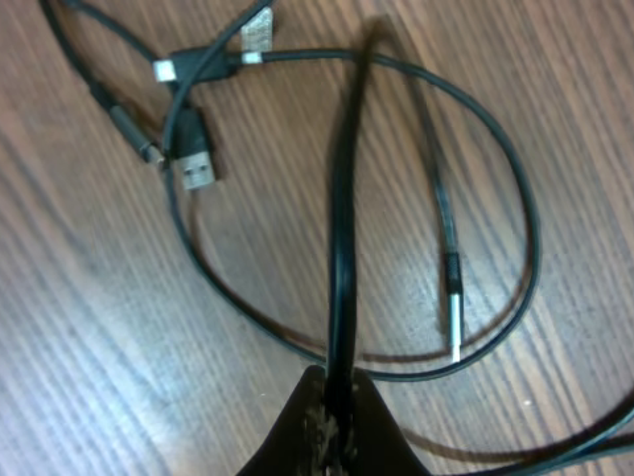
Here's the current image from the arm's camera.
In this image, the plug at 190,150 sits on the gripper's left.
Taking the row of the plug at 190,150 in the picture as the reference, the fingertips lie below it.
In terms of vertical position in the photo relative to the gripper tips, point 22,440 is further down.
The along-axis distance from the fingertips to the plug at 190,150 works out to 9 cm.
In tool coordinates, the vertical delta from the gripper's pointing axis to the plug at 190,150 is 3 cm up.
